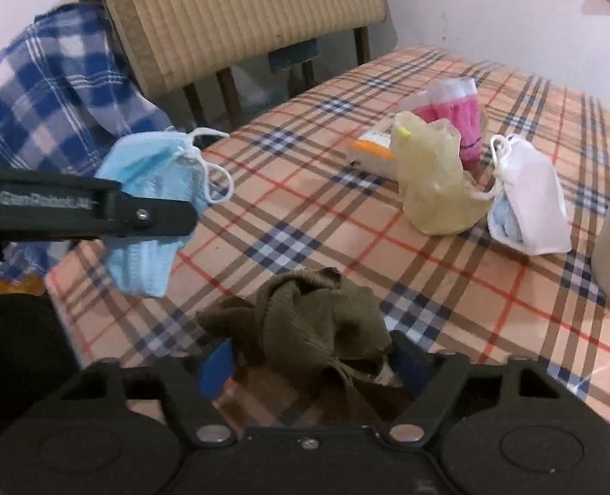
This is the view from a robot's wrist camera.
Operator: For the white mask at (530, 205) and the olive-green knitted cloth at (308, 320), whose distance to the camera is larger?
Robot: The white mask
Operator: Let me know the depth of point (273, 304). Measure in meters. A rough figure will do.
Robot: Roughly 0.12 meters
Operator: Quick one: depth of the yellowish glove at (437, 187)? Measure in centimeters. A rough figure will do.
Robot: Roughly 19 centimeters
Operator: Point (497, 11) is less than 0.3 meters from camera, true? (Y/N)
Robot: N
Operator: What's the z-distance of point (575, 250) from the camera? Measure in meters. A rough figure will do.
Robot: Roughly 0.18 meters
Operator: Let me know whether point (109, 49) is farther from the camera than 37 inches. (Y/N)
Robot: N
